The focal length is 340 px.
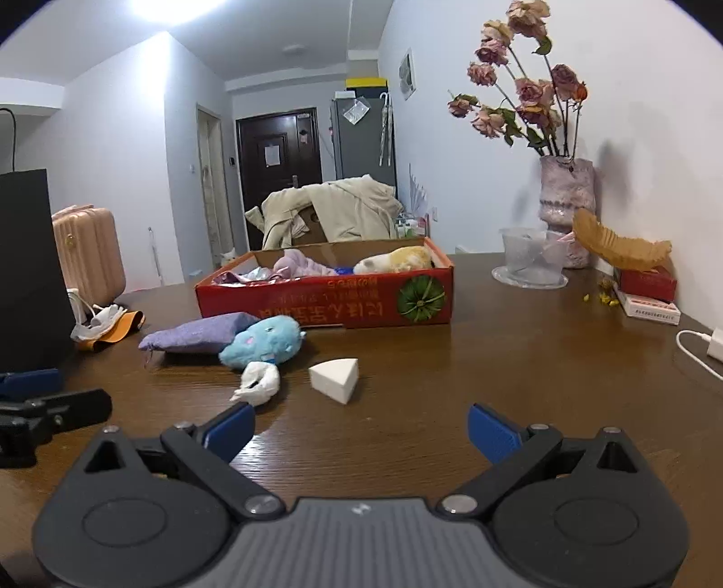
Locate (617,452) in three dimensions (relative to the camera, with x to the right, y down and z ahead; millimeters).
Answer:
(67, 33, 66)

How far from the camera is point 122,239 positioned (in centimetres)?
241.5

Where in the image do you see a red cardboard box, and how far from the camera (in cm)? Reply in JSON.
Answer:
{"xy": [325, 304], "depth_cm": 39.7}

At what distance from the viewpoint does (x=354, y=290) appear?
1.274 feet

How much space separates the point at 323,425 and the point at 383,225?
1.031m

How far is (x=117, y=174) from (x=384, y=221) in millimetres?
2669

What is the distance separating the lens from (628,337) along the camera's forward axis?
0.327 metres

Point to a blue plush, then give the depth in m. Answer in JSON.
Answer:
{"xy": [265, 342], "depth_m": 0.321}

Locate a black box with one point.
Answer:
(27, 270)

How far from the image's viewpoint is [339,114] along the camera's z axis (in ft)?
8.610

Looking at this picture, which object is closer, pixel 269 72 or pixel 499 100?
pixel 499 100

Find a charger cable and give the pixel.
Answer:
(680,344)

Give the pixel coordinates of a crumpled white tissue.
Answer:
(258, 382)

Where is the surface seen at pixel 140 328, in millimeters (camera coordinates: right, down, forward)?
(-376, 3, 477)

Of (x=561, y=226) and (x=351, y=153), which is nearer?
(x=561, y=226)

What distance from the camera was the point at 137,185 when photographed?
7.381 feet

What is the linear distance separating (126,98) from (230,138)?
2.081 m

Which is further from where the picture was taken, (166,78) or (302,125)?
(302,125)

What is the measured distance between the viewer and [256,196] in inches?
173.59

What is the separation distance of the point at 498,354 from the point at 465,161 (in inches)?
50.55

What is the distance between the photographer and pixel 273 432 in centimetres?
24.8

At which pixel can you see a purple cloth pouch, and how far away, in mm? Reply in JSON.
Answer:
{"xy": [195, 333], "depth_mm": 339}

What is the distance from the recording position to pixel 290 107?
3.904 m
